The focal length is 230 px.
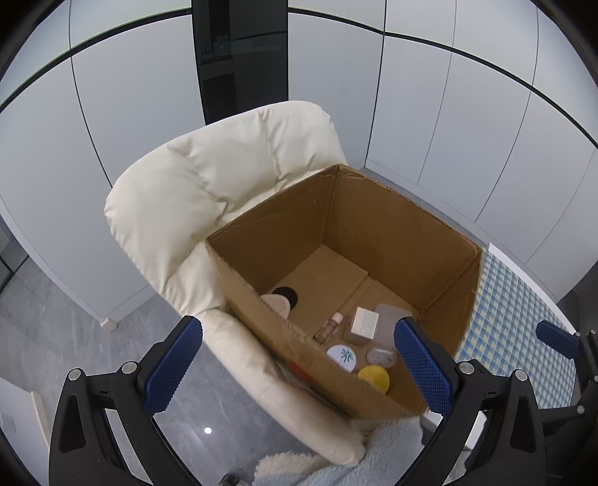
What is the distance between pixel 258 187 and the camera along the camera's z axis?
1.417 feet

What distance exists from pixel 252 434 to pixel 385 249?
2.293 feet

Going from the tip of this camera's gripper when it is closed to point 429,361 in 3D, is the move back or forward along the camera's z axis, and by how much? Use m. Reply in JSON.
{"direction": "back", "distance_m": 0.059}

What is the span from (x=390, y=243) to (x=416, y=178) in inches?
46.81

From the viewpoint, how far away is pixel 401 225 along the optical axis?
36.2cm

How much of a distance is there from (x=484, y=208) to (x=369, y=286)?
1.16 metres

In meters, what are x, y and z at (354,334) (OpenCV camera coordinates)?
(0.093, 0.132, 0.353)

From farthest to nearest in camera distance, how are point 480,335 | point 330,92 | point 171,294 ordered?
point 330,92, point 480,335, point 171,294

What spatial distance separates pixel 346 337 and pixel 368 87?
135.4 cm

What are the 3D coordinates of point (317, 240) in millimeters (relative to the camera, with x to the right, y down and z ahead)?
(42, -29, 507)

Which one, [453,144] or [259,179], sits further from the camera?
[453,144]

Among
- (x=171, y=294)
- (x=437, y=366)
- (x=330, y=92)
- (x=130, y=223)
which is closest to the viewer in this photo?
(x=437, y=366)

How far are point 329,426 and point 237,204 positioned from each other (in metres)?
0.39

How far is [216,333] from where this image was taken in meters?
0.30

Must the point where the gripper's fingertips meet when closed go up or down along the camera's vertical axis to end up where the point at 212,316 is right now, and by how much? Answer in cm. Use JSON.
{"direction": "down", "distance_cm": 5.9}

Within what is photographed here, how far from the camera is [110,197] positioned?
0.778 feet

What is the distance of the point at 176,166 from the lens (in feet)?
0.99

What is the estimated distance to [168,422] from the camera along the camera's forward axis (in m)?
0.56

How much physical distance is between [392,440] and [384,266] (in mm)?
325

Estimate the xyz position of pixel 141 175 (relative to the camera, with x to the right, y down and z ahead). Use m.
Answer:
(-0.226, -0.113, 0.262)

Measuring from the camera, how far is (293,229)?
0.40m

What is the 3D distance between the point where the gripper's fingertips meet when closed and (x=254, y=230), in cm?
20.5

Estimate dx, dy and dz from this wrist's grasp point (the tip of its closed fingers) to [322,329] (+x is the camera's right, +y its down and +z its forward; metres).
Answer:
(0.045, 0.101, 0.269)

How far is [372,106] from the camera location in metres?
1.20

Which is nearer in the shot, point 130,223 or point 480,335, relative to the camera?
point 130,223

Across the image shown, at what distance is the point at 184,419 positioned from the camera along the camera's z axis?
1.908ft

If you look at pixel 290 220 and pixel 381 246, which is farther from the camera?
pixel 381 246
